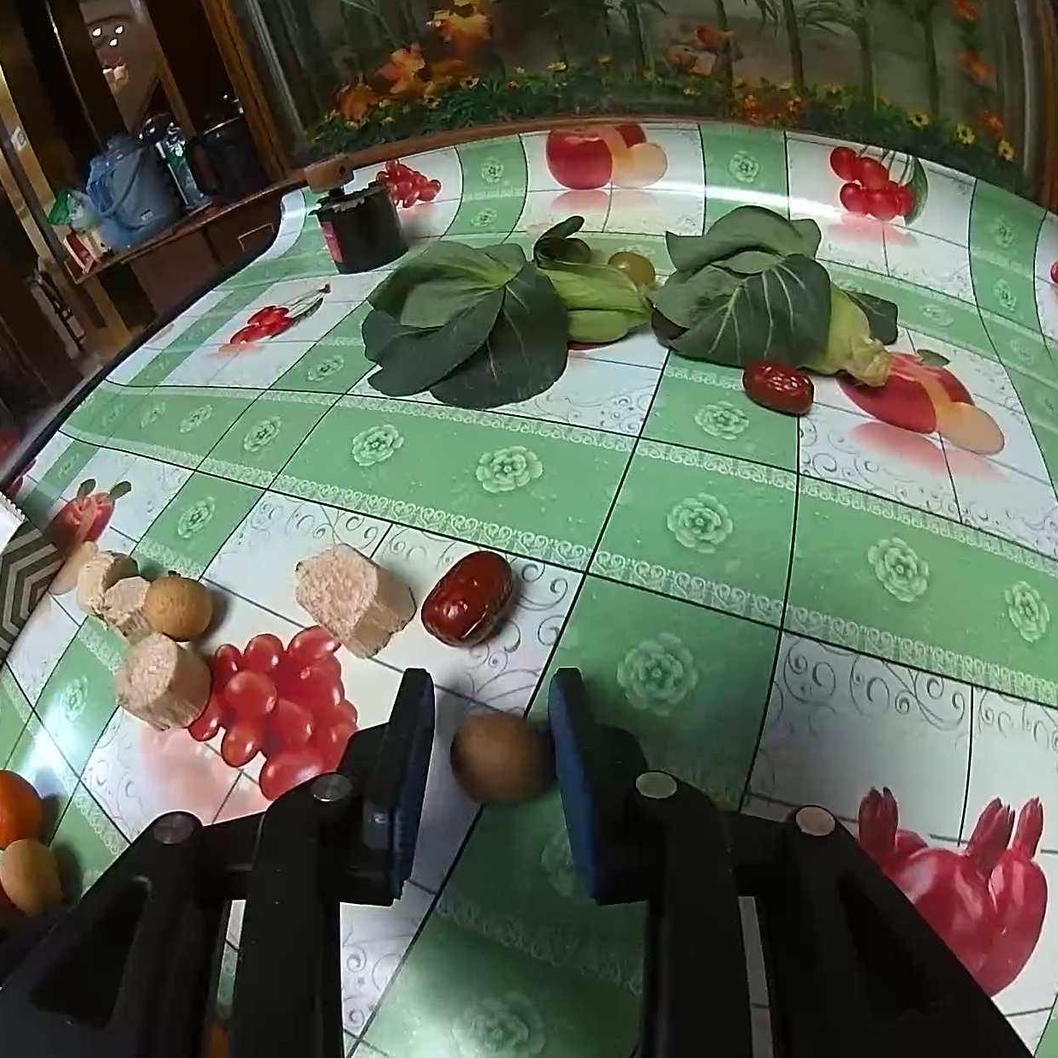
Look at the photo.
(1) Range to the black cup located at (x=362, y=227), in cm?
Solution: Roughly 31.6 cm.
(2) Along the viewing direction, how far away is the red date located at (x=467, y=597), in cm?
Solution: Roughly 13.5 cm.
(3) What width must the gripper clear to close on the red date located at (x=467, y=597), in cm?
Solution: Roughly 2.0 cm.
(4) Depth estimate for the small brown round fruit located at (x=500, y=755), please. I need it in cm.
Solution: Roughly 11.0 cm.
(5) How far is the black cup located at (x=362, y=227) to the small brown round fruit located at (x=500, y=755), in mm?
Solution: Roughly 356 mm.
